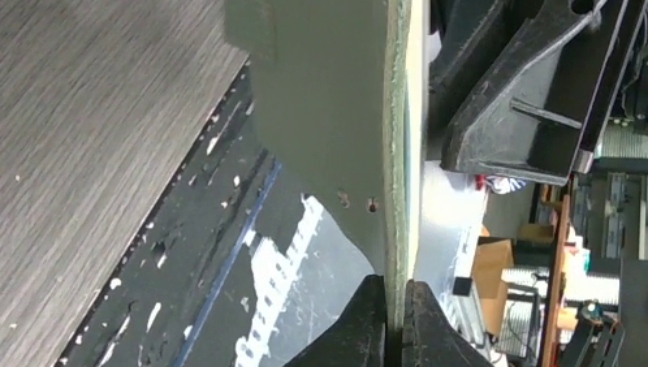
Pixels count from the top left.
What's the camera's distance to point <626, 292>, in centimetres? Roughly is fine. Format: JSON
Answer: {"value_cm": 389}
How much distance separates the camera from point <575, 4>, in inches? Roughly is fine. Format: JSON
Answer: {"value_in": 7}
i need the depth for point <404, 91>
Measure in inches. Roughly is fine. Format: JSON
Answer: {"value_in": 5}
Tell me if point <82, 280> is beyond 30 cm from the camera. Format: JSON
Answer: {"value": false}
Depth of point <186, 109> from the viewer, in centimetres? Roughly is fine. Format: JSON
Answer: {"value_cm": 29}
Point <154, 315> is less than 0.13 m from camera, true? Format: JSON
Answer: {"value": false}
